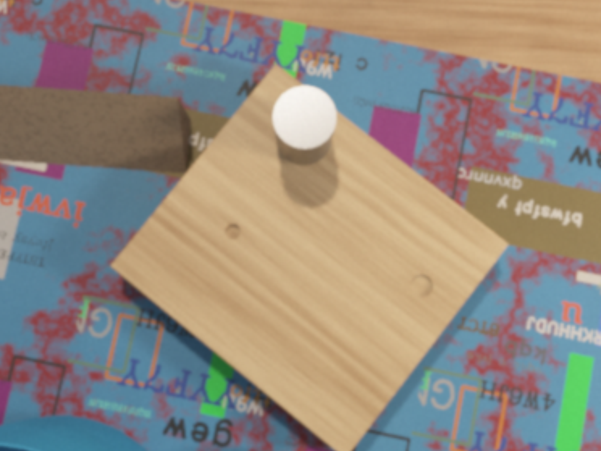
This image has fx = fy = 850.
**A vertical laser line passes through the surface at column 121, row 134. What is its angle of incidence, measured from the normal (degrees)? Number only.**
60

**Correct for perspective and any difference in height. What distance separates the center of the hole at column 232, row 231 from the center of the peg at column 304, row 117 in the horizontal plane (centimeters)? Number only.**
7

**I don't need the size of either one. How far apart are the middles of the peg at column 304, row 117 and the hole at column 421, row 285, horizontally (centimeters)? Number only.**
11

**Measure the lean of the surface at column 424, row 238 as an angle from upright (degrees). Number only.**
90

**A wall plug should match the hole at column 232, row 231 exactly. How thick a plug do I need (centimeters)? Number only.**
1

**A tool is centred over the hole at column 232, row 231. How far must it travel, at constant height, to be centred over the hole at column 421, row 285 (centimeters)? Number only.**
12

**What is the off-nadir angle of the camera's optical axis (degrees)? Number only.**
5

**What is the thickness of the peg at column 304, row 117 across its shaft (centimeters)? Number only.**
3

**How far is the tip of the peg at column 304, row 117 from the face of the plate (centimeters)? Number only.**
6

